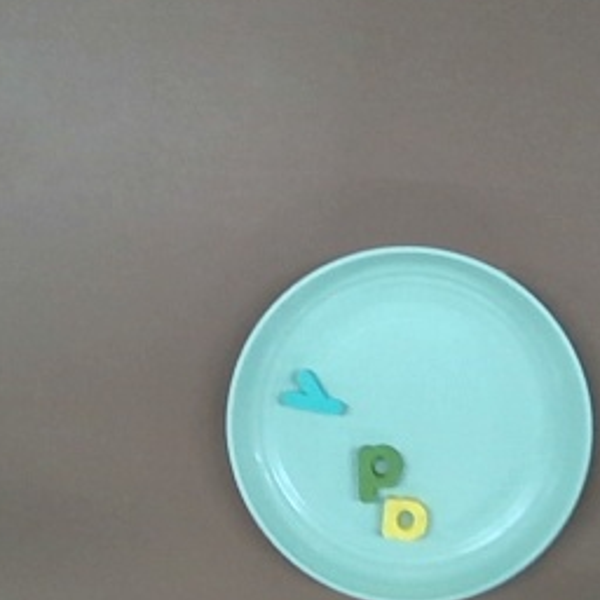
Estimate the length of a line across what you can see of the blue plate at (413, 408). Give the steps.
Physical span ≈ 19.8 cm
Edges: (228, 427), (591, 427)
Span in pixels = 591 - 228 = 363 px
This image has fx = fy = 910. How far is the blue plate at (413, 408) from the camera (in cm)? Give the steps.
Depth = focal length × physical span / span in pixels = 910 × 19.8 / 363 = 49.6 cm
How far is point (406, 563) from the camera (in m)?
0.52
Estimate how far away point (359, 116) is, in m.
0.51
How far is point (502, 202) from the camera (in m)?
0.50
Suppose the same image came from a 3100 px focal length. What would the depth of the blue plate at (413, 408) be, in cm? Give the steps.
Depth = focal length × physical span / span in pixels = 3100 × 19.8 / 363 = 169.1 cm
